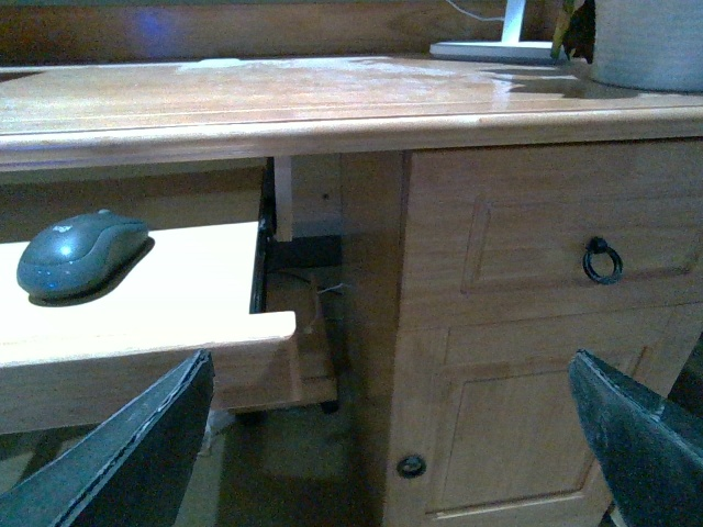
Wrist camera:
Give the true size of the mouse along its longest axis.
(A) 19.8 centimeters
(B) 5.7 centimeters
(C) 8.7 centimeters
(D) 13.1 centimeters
C
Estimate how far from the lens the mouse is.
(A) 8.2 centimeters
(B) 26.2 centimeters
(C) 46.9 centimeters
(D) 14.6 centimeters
B
